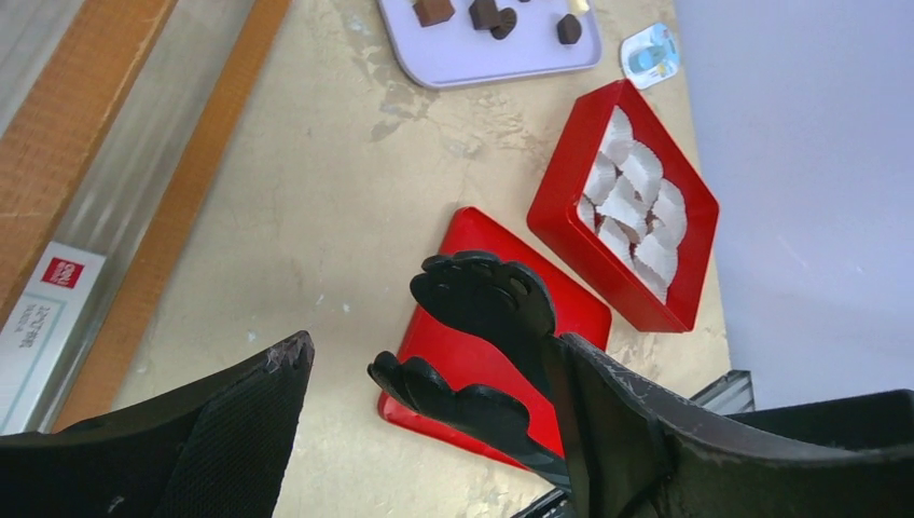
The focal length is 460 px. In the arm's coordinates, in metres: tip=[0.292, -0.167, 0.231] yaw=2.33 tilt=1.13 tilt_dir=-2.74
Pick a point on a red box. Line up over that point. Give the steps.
Red box: pixel (562, 178)
Where the gripper would land: (264, 343)
Offset right in the image ≈ 0.270 m
Offset up in the image ≈ 0.170 m
Image right, in the arm's axes = (cos(yaw), sin(yaw)) = (cos(2.33), sin(2.33)) = (-0.688, 0.725)
Image up, in the arm's axes = (-sin(yaw), cos(yaw)) = (-0.725, -0.688)
Move = offset right * image right + offset up * image up = 0.270 * (-0.688, 0.725) + 0.170 * (-0.725, -0.688) = (-0.309, 0.079) m
Goal = tip + move = (0.292, -0.167) + (-0.309, 0.079) = (-0.017, -0.088) m
Length of the move = sqrt((-0.309)^2 + 0.079^2) = 0.319 m
Lined up already (within 0.02 m)? 0.319 >= 0.02, so no
